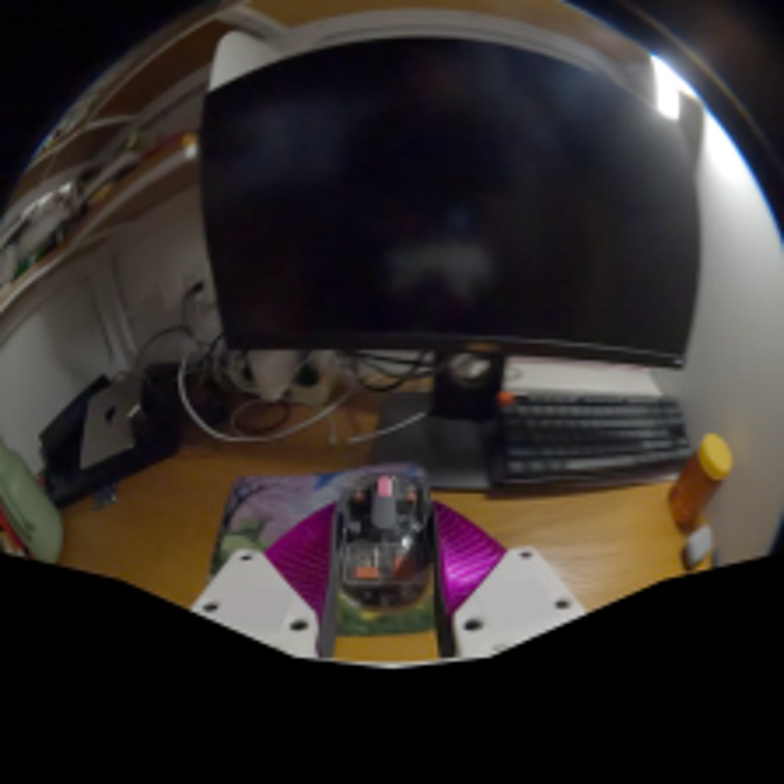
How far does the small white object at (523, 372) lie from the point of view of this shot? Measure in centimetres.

Around 46.7 centimeters.

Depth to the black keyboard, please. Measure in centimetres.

34.5 centimeters, roughly.

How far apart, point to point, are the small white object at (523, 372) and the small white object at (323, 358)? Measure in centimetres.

roughly 34.5 centimeters

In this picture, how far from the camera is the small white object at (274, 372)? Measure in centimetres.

About 47.0 centimeters from the camera.

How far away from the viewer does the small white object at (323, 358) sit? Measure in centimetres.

Maybe 53.9 centimeters.

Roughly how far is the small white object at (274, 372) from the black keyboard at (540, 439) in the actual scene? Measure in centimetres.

Estimated: 40.4 centimeters.

